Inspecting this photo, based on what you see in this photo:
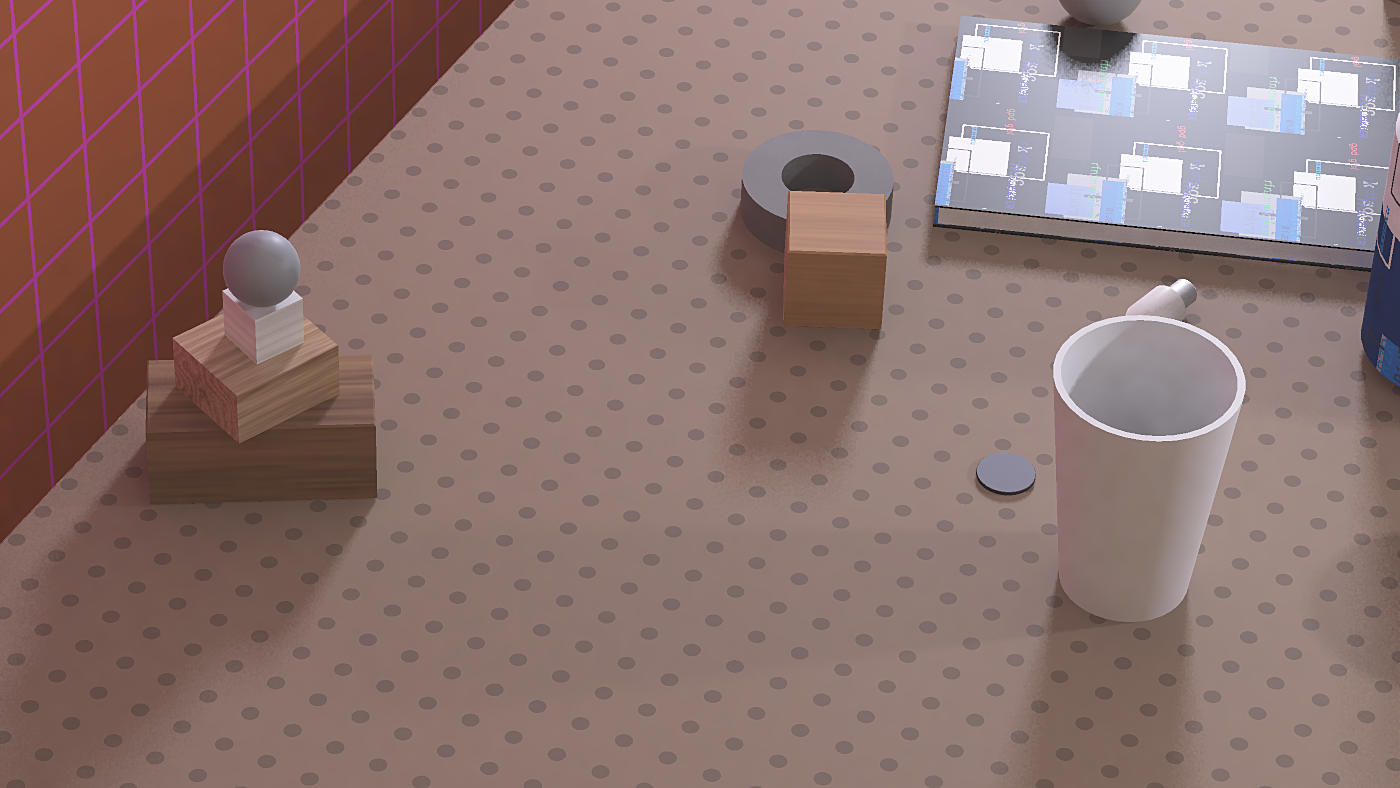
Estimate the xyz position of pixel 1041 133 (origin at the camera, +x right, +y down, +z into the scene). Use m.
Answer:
(0.152, -0.116, 1.995)

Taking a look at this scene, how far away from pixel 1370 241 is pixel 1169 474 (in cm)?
27.3

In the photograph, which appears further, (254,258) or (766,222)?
(766,222)

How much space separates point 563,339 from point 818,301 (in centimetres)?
10.9

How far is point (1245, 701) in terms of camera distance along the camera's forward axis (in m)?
1.746

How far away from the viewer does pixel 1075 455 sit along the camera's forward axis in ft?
5.664

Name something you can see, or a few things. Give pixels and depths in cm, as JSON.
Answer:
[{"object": "block", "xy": [252, 385], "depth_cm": 176.9}, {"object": "ball", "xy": [261, 268], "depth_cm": 174.8}]

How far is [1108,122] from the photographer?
200.2 centimetres

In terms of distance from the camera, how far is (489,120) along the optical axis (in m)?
2.009

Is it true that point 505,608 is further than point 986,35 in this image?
No

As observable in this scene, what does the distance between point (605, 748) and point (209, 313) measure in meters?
0.455

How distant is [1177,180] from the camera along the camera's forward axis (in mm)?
1972

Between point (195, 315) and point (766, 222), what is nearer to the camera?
point (766, 222)

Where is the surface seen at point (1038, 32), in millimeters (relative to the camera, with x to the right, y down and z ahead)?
(155, -165, 2052)

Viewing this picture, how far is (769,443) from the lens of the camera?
1.851 meters

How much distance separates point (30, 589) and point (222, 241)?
342 mm

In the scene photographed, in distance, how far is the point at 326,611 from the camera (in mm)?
1768

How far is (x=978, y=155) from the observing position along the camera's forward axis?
6.501 feet
